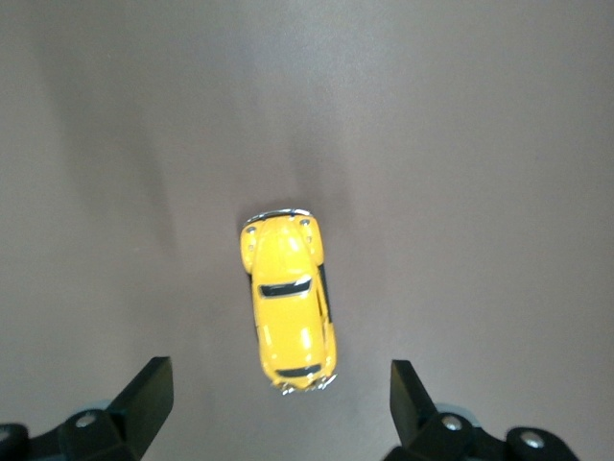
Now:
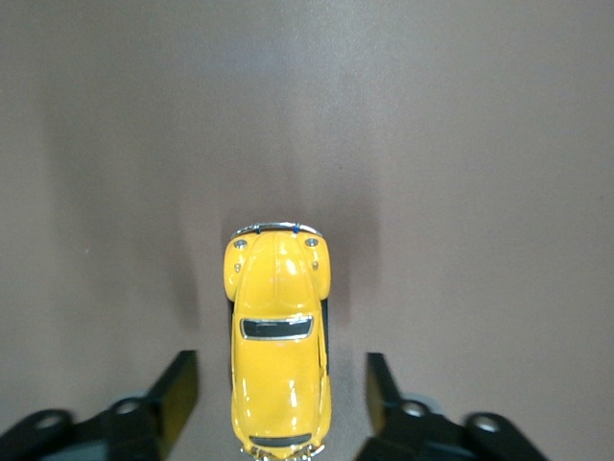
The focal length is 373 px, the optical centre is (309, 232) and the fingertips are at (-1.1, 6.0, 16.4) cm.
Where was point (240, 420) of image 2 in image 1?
[267, 362]
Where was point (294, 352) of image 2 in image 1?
[300, 305]
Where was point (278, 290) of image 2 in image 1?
[284, 261]
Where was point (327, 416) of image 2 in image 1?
[333, 352]
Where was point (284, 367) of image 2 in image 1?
[295, 316]
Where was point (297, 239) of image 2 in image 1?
[294, 221]
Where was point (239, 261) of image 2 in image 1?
[251, 243]
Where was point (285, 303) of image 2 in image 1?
[290, 270]
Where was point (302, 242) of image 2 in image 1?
[298, 223]
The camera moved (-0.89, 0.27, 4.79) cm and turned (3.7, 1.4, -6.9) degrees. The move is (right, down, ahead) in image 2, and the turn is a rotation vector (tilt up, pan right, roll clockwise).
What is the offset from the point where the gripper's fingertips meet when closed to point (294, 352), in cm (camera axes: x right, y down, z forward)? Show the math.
Match in image 1: (300, 305)
Lens distortion: small
Without the rotation = (300, 305) rotated by (-3.7, -1.4, 6.9) degrees = (280, 328)
Parallax in y = 328 - 352 = -24 px
Pixels from centre = 328 - 232 = 96 px
Depth = (focal length * move down - pixels from centre * move ahead) / parallax = (373 * 0.27 - 96 * 4.79) / (-24) = (100.71 - 459.84) / (-24) = -359.13 / (-24) = 15.0 cm
Right of the camera = (x - centre x) * depth / focal length = (294 - 309) * 15.0 / 373 = -0.6 cm
Down from the camera = (y - centre y) * depth / focal length = (352 - 232) * 15.0 / 373 = 4.8 cm
From the fingertips = (right, down, depth) - fingertips = (-0.6, 4.8, 15.0) - (-1.1, 6.0, 16.4) = (0.5, -1.2, -1.4) cm
Between the fingers? maybe
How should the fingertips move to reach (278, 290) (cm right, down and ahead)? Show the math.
Match in image 1: (284, 261)
Lens distortion: small
Without the rotation = (284, 261) rotated by (-3.7, -1.4, 6.9) degrees = (270, 282)
Parallax in x = 270 - 278 = -8 px, too small to triangulate
Depth by eye ≈ 15.3 cm
Right of the camera = (x - centre x) * depth / focal length = (278 - 309) * 15.3 / 373 = -1.3 cm
Down from the camera = (y - centre y) * depth / focal length = (290 - 232) * 15.3 / 373 = 2.4 cm
From the fingertips = (right, down, depth) - fingertips = (-1.3, 2.4, 15.3) - (-1.1, 6.0, 16.4) = (-0.2, -3.6, -1.1) cm
Between the fingers? no
